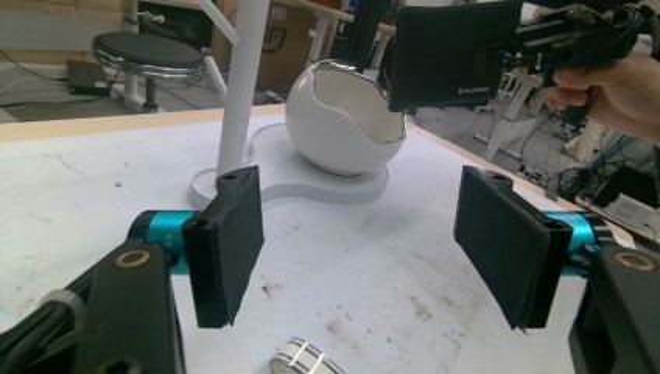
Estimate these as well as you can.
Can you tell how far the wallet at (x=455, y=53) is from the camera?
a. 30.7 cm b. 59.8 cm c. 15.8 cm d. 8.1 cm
a
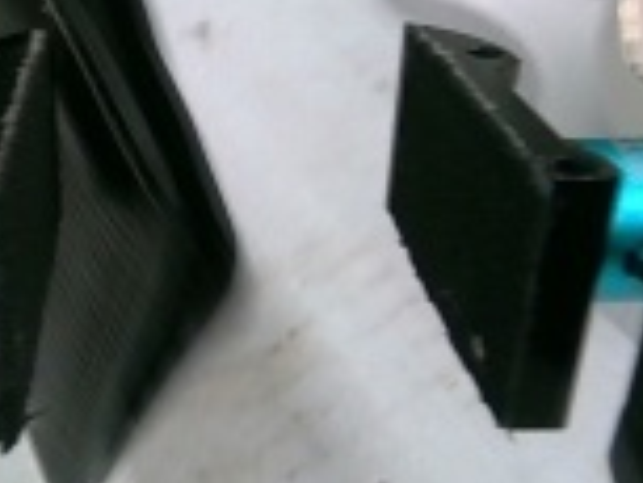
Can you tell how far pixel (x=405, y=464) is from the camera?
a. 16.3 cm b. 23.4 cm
b
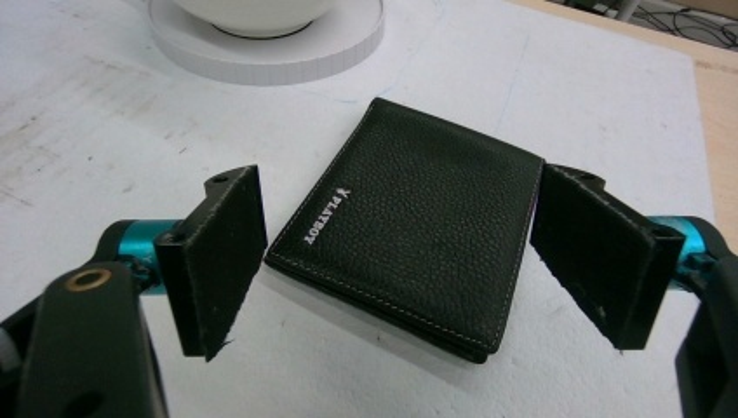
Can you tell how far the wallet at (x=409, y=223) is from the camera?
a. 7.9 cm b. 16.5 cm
b
